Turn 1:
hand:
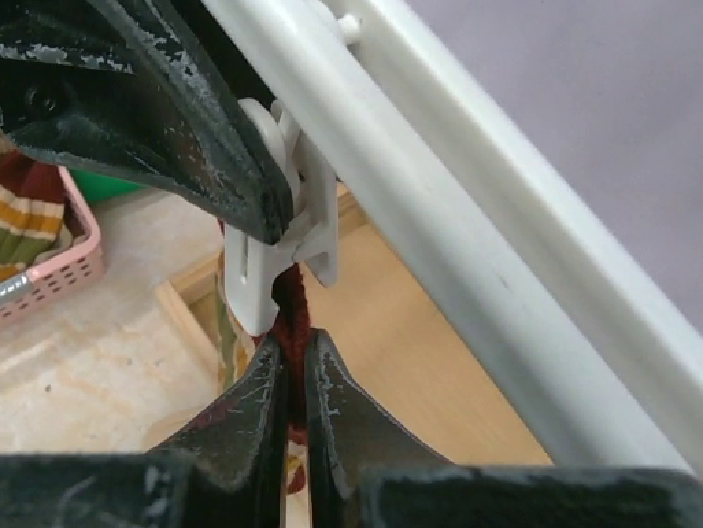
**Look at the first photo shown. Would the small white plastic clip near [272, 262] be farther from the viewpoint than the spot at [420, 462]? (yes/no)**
yes

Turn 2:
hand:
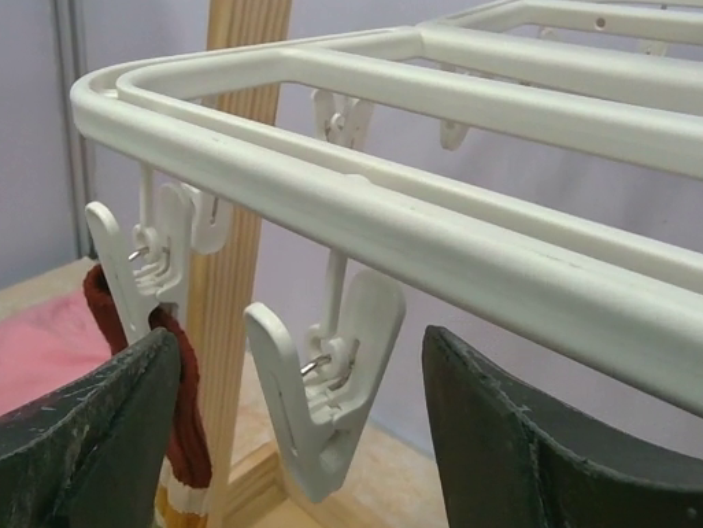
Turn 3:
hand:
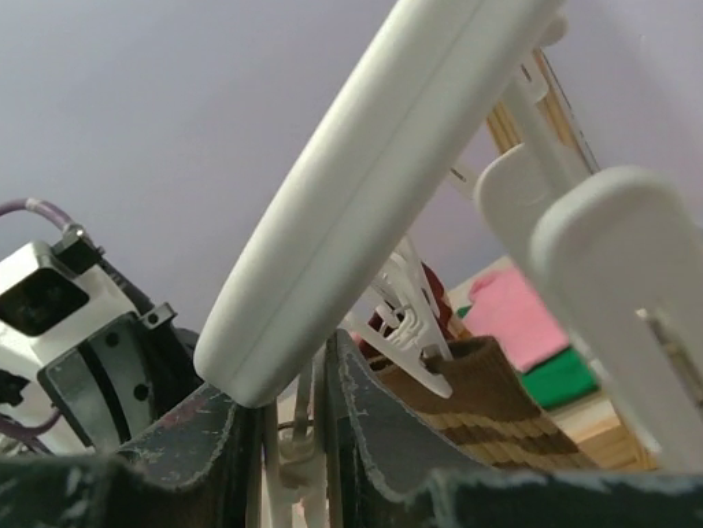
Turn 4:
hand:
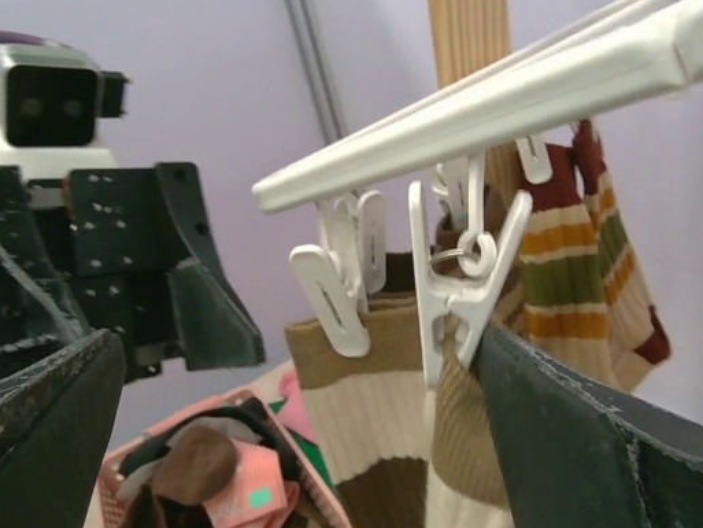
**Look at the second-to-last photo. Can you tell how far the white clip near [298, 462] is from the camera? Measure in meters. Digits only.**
0.127

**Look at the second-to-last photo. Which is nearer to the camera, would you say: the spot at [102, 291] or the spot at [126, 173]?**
spot at [102, 291]

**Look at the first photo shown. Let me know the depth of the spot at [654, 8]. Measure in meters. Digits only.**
0.461

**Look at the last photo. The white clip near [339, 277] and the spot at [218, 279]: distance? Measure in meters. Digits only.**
0.057

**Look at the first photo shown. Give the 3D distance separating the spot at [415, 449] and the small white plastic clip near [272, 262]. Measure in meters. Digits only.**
0.044

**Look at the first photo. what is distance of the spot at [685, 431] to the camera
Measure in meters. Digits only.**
0.063

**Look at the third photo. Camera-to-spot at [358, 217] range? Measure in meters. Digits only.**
0.096

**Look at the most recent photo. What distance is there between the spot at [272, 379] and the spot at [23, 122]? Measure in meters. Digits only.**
0.676

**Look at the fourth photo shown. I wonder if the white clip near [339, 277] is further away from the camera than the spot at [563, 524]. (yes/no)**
yes

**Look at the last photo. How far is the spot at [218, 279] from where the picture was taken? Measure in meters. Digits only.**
0.238

